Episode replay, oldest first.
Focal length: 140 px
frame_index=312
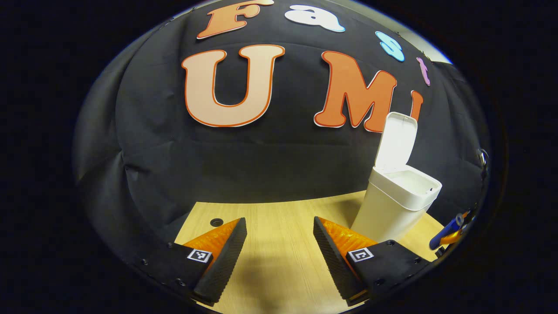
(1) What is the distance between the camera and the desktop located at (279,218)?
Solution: around 54.8 cm
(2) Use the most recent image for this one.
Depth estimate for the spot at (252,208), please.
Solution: around 60.3 cm
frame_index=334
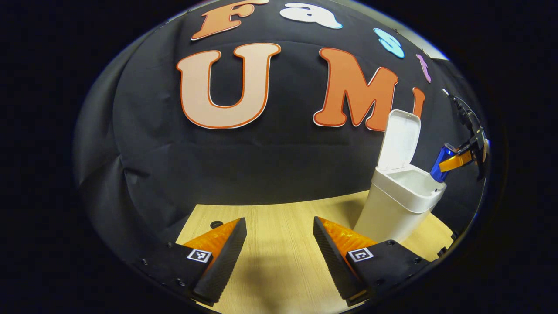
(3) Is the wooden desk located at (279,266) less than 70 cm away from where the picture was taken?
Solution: yep
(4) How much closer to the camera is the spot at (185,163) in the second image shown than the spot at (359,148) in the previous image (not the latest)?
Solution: 10.2 cm
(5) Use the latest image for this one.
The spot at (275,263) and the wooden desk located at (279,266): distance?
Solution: around 1.8 cm
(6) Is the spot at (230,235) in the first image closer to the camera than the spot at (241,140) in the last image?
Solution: yep
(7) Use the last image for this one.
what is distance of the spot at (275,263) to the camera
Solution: around 33.0 cm
